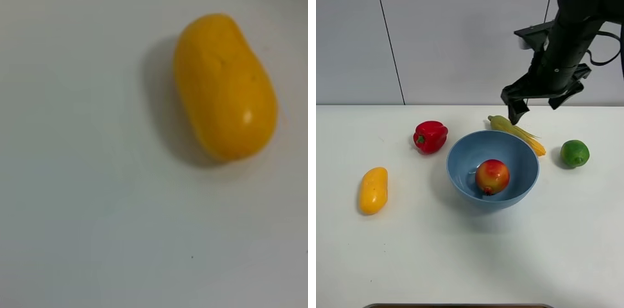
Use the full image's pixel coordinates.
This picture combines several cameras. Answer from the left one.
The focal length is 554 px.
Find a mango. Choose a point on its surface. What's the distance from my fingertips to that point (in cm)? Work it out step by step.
Where the fingertips would meet: pixel (124, 305), depth: about 12.4 cm
Mango: pixel (225, 86), depth: about 35.9 cm
Ahead = object depth - fingertip depth = 35.9 - 12.4 = 23.5 cm
Right of the fingertips: about 7.2 cm
Down from the fingertips: about -8.4 cm
Total distance = sqrt(ahead^2 + right^2 + down^2) = sqrt(23.5^2 + 7.2^2 + (-8.4)^2) = 26.0 cm
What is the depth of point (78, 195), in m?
0.380
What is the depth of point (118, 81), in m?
0.428
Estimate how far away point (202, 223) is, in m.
0.373
